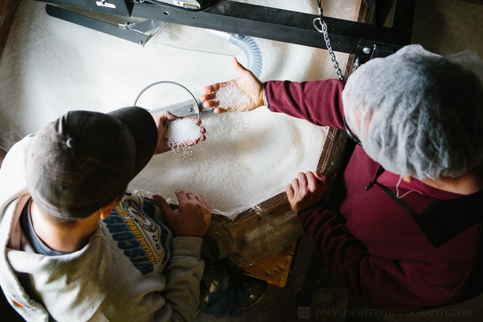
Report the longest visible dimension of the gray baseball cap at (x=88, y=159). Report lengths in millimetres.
265
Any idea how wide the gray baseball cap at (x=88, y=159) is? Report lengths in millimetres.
181
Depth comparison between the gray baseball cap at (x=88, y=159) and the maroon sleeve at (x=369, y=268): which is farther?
maroon sleeve
